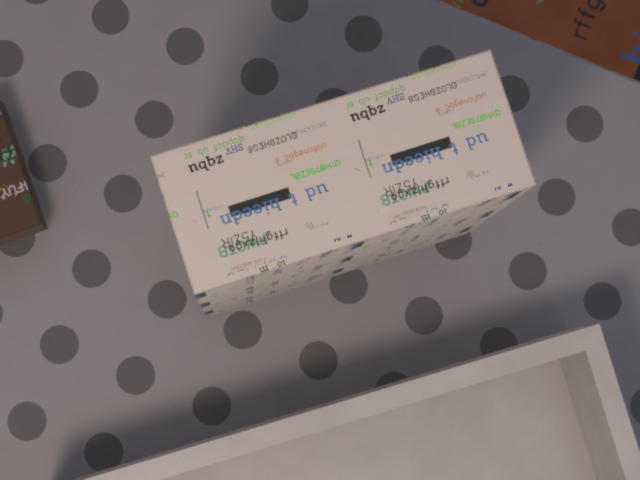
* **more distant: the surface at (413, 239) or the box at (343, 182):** the surface at (413, 239)
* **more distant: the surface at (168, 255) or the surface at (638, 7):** the surface at (638, 7)
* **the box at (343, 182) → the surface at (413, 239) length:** 4.5 inches
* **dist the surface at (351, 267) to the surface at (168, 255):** 4.1 inches
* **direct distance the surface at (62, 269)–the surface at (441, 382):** 8.8 inches
